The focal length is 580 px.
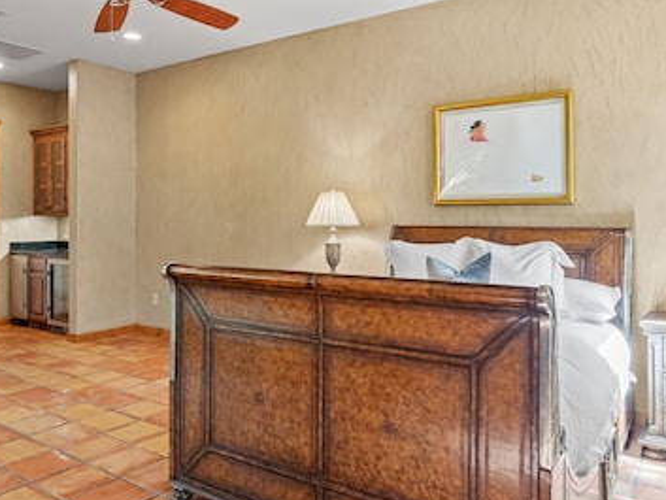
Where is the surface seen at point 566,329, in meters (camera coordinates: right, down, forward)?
(1.09, 0.36, 2.80)

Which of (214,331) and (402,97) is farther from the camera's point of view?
(402,97)

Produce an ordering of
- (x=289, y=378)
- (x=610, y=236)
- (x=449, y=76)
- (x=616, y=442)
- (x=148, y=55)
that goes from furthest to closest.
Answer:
(x=148, y=55), (x=449, y=76), (x=610, y=236), (x=616, y=442), (x=289, y=378)

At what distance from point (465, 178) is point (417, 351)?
8.01 ft

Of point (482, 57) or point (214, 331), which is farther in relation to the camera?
point (482, 57)

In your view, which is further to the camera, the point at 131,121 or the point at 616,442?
the point at 131,121

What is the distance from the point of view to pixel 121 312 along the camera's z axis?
6.14 m

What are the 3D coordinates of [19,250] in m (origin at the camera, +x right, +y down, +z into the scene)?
(-3.66, -0.01, 6.64)

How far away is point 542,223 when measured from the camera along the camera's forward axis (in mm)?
3834

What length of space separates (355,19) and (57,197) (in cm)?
411

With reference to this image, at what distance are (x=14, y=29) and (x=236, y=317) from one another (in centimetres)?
392

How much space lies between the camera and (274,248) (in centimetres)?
521

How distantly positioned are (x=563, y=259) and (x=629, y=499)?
4.00 feet

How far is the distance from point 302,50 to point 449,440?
3.89 meters

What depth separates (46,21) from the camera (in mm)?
4479

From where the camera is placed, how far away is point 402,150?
4.43 metres

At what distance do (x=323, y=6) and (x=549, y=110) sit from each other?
180 cm

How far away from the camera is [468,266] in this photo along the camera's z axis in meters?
3.34

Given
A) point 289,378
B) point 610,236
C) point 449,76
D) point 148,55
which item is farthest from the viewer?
point 148,55

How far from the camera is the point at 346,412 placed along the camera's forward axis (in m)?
2.05

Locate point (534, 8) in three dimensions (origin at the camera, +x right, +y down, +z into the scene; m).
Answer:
(1.32, -1.59, 3.80)

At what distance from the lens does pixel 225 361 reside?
237 cm

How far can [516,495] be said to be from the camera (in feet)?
5.70
